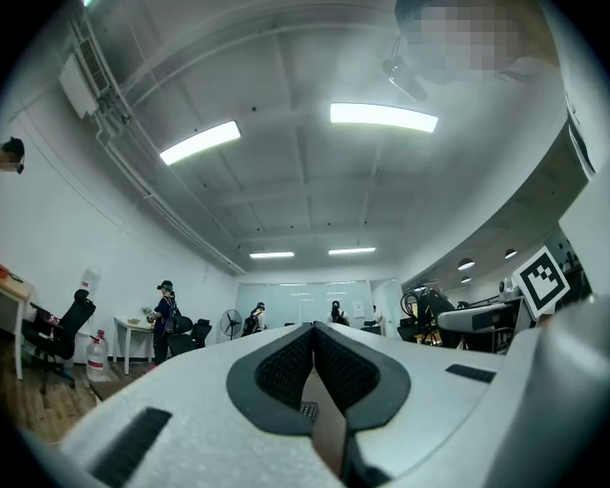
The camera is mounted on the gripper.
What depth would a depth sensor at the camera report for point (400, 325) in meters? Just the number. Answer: 2.88
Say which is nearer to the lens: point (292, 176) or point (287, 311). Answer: point (292, 176)
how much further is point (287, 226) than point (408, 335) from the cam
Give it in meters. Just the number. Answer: 2.23
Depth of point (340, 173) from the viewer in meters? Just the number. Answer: 3.15
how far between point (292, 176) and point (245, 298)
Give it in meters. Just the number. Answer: 4.37
